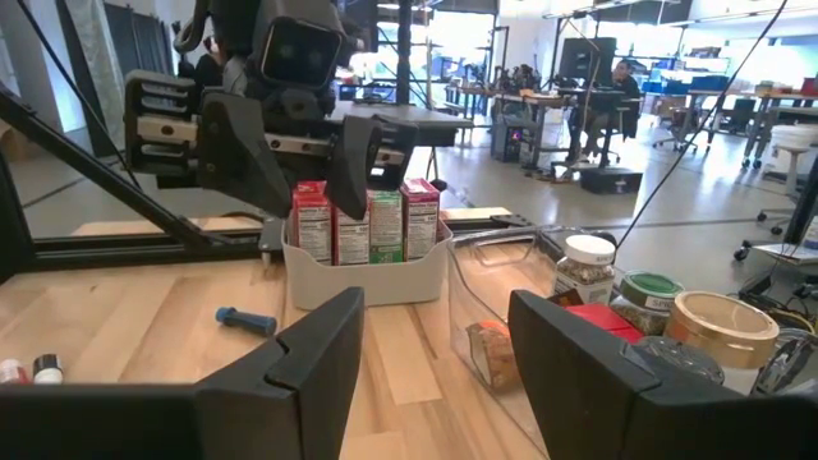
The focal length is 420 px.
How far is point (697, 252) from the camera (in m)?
2.670
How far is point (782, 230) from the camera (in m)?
3.028
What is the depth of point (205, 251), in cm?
57.2
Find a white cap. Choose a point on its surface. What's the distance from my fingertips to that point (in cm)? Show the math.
Where the fingertips would meet: at (446, 303), depth ≈ 10.9 cm
White cap: at (589, 249), depth ≈ 38.7 cm
Forward = object depth - fingertip depth = 38.7 - 10.9 = 27.8 cm
Right of the fingertips ≈ 16.1 cm
Down from the fingertips ≈ -0.2 cm
Total distance = √(forward² + right² + down²) = √(27.8² + 16.1² + (-0.2)²) = 32.1 cm
